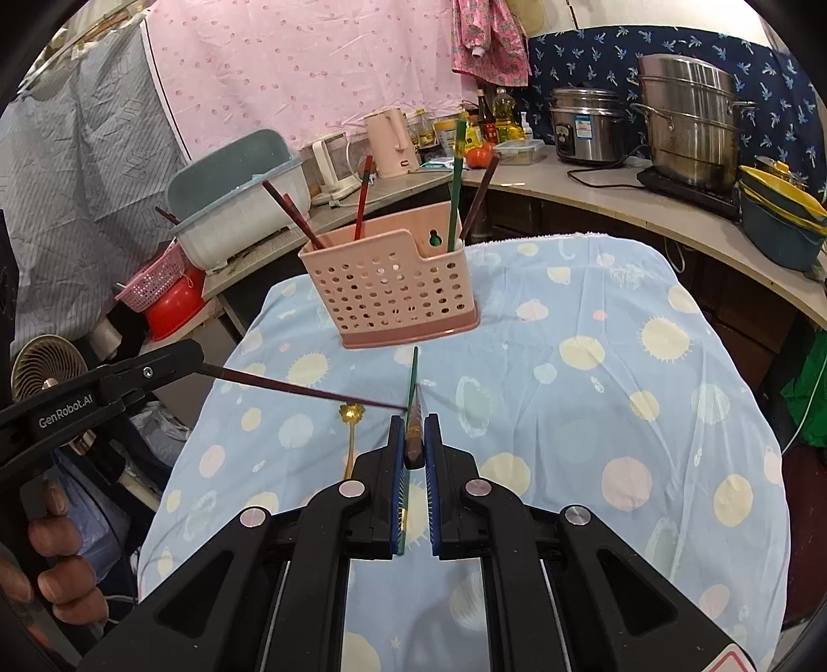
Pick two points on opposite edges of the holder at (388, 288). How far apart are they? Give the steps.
Physical size ~ 16.1 cm
Edge pixels: (373, 219), (403, 342)
Apparent size = sqrt((403 - 373)**2 + (342 - 219)**2) = 127 px
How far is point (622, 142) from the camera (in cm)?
69.4
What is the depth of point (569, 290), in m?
0.389
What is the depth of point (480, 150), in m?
0.910
